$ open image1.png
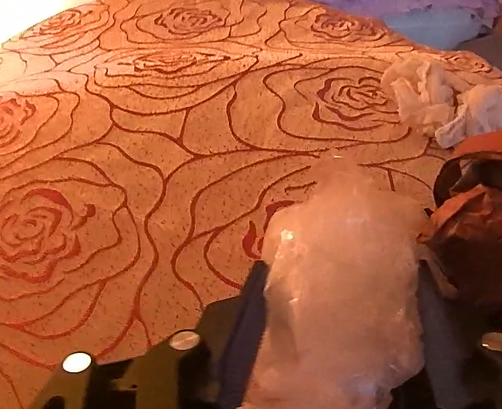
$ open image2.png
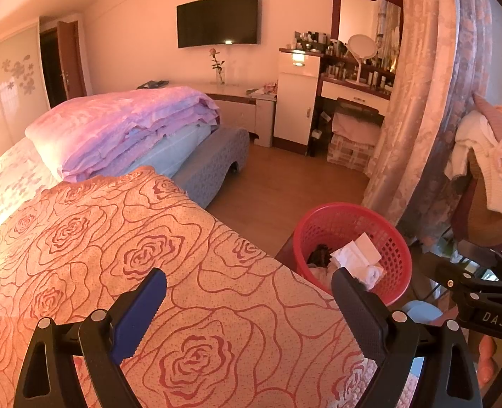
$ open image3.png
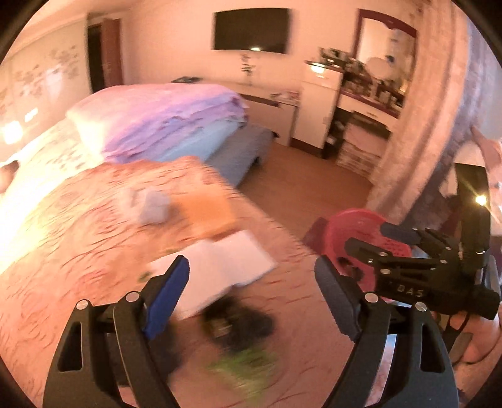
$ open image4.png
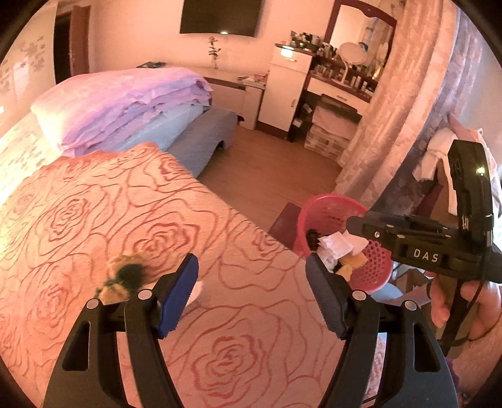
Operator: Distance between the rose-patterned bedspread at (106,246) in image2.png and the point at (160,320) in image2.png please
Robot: 126 mm.
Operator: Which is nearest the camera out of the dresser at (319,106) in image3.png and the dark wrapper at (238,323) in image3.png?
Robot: The dark wrapper.
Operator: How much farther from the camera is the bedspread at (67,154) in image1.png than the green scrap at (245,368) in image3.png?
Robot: 75 mm.
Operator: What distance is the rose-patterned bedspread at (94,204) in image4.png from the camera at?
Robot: 193 mm.
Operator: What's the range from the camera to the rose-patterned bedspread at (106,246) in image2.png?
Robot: 229 mm.
